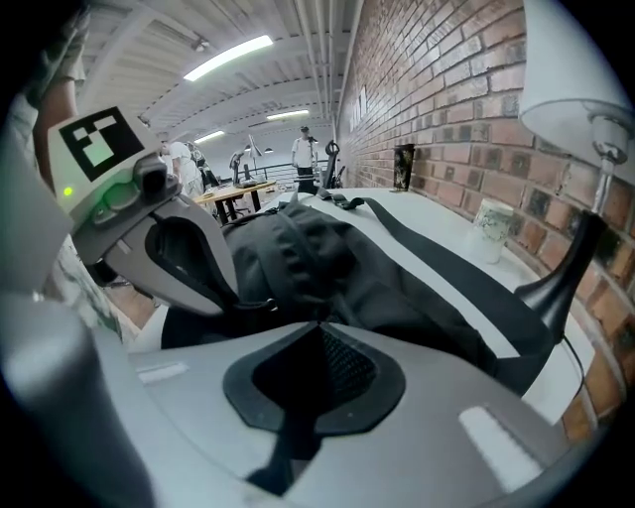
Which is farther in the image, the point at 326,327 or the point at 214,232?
the point at 214,232

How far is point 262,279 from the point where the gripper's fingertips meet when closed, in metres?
0.06

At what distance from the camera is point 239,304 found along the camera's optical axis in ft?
0.36

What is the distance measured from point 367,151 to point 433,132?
1.02 metres

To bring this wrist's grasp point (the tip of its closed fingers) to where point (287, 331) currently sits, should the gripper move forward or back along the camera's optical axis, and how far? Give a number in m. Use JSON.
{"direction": "back", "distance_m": 0.020}

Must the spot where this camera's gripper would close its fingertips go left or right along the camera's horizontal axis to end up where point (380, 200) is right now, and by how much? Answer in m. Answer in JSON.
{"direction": "right", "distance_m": 0.205}

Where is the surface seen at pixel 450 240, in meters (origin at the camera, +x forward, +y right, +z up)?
(0.221, 0.238, 0.017)

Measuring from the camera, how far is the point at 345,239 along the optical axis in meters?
0.17

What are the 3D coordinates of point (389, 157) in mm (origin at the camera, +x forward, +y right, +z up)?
(783, 426, 566)

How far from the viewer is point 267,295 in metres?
0.12

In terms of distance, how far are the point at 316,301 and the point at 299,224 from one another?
0.327 ft

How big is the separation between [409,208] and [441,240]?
7.15 inches

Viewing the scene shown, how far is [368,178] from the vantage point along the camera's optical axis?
1.33 meters

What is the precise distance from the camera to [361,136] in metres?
1.36

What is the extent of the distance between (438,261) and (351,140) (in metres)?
2.42

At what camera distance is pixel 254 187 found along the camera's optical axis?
3.850 feet

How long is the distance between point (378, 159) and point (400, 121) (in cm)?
42.8

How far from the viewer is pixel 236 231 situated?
0.715ft

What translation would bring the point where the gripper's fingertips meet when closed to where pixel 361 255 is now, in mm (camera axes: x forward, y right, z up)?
(38, 48, 47)

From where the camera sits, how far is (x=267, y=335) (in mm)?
77

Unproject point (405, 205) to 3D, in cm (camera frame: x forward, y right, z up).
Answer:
(40.0, 25.3, 13.0)

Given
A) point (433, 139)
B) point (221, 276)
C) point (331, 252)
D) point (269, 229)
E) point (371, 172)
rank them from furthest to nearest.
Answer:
point (371, 172) → point (433, 139) → point (269, 229) → point (331, 252) → point (221, 276)

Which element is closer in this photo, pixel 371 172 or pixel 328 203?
pixel 328 203

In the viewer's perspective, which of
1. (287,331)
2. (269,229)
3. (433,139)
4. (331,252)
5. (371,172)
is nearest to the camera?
(287,331)

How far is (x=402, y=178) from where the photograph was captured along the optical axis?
537mm

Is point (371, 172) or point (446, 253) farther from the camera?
point (371, 172)

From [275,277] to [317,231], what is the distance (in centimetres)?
7.3
